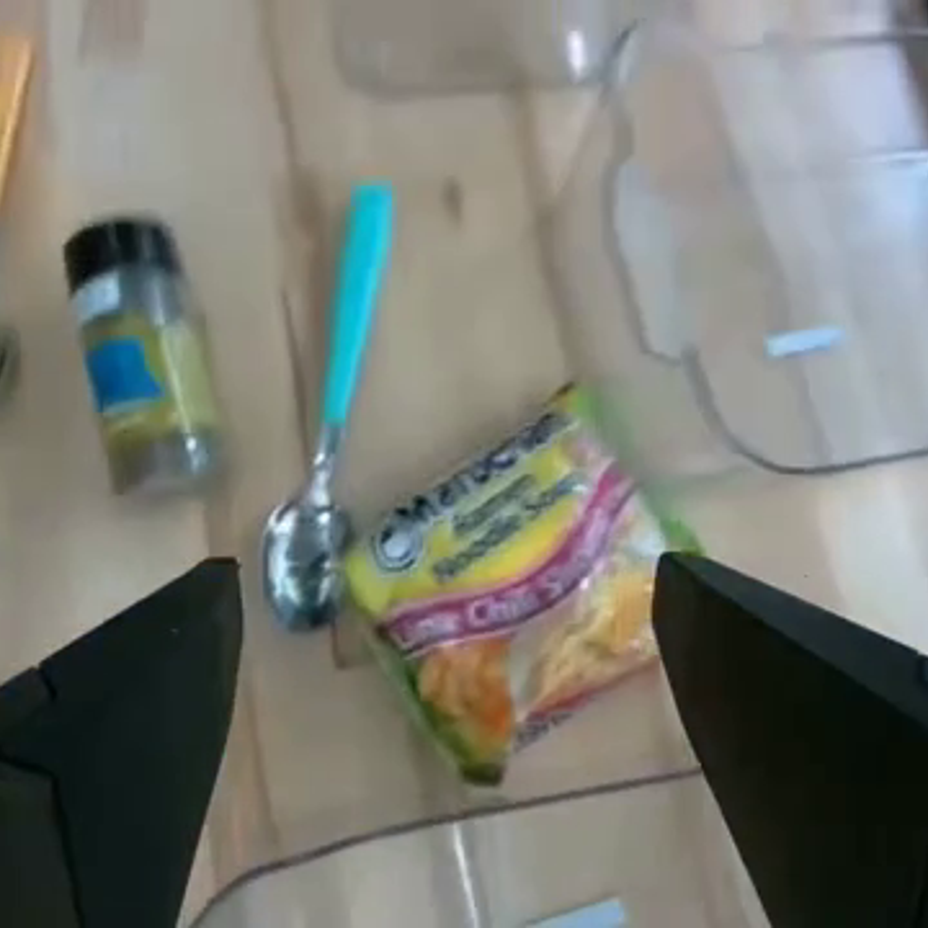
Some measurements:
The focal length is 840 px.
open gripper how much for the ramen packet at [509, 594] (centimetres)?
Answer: I'd put it at 12.0 centimetres.
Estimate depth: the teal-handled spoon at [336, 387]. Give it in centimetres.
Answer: Maybe 34.5 centimetres.
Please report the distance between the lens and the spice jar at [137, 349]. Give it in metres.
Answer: It's roughly 0.304 metres from the lens.
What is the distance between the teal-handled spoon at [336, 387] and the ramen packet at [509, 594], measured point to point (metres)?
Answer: Best guess: 0.109 metres.
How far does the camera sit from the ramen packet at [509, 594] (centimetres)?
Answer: Somewhere near 30.5 centimetres.
